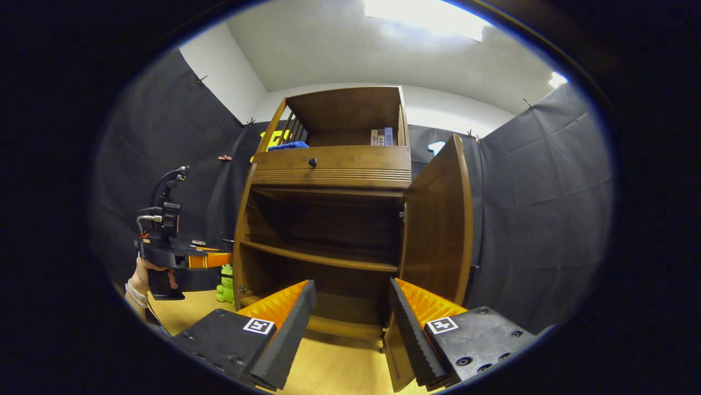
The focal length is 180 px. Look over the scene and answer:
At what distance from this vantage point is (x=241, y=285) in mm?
476

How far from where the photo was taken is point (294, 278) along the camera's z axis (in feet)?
2.590

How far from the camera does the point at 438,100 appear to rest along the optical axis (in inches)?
66.24

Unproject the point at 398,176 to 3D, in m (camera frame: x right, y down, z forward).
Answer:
(0.125, -0.075, 0.456)

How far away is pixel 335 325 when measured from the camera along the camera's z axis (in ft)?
1.542

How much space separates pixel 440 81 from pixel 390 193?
2.417m

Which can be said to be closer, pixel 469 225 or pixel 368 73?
pixel 469 225

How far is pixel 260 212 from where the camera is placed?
2.173 feet

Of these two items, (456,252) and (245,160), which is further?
(245,160)

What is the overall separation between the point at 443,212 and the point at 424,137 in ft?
3.847

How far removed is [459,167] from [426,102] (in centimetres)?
216.1

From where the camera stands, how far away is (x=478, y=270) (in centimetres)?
80.6

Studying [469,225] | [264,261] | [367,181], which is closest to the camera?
[469,225]

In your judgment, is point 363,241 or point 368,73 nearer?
point 363,241

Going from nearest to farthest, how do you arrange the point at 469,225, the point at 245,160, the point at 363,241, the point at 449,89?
the point at 469,225 → the point at 363,241 → the point at 245,160 → the point at 449,89

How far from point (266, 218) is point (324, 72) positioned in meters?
2.279

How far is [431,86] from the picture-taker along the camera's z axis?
5.784 feet

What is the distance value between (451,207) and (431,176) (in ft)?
0.324

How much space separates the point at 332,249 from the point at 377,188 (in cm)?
48.6

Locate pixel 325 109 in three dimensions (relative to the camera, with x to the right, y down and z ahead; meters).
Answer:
(-0.146, -0.576, 0.836)

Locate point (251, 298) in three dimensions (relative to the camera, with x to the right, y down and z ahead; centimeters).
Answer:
(-37.7, 41.3, 48.2)

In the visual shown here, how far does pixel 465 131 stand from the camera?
1.159 meters

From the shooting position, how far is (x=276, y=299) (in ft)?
0.330
